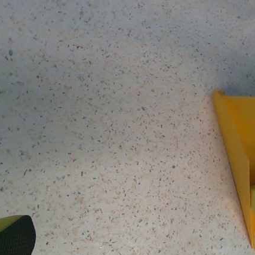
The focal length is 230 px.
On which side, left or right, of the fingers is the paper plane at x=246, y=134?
For the paper plane at x=246, y=134, it's right.
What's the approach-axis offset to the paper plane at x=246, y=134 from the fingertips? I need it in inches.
Around 8.1 in forward.
